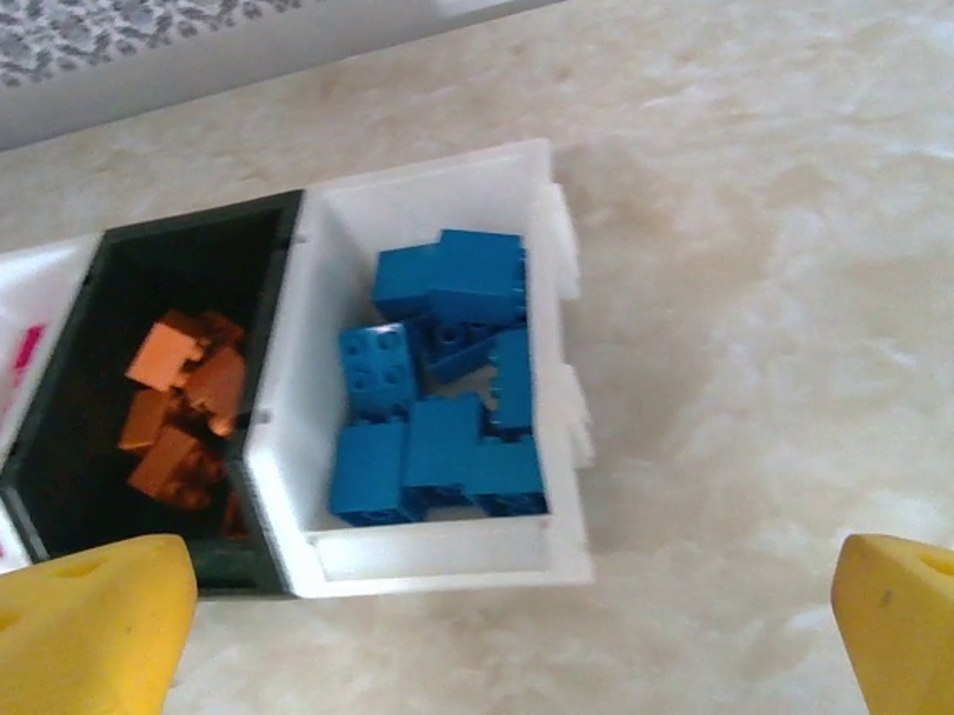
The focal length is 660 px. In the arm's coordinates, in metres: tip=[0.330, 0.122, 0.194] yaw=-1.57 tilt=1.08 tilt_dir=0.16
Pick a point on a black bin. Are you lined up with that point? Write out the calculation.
Black bin: pixel (194, 240)
Going straight down, the gripper lands at: (653, 690)
Error right in the image ≈ -0.200 m
Error up in the image ≈ 0.202 m
Image right, in the arm's axes = (cos(yaw), sin(yaw)) = (cos(-1.57), sin(-1.57)) = (0.001, -1.000)
Image up, in the arm's axes = (-sin(yaw), cos(yaw)) = (1.000, 0.001)
Move = error right · image right + error up · image up = -0.200 · (0.001, -1.000) + 0.202 · (1.000, 0.001) = (0.202, 0.200) m
New position = tip + move = (0.330, 0.122) + (0.202, 0.200) = (0.532, 0.322) m
Length of the move = √(0.202² + 0.200²) = 0.284 m
Lined up (within 0.02 m)? 0.284 ≥ 0.02, so no
